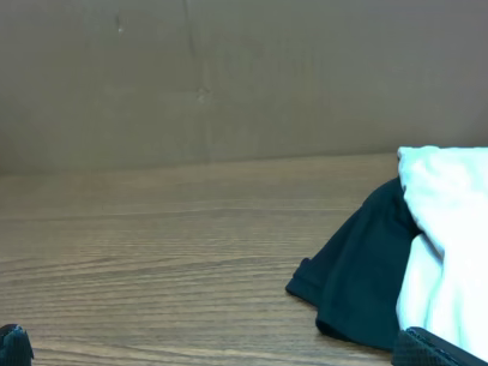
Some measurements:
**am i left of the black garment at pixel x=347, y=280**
yes

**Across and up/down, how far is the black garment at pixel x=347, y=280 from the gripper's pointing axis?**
right by 4.6 in, down by 5.1 in

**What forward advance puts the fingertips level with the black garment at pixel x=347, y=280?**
~8.2 in

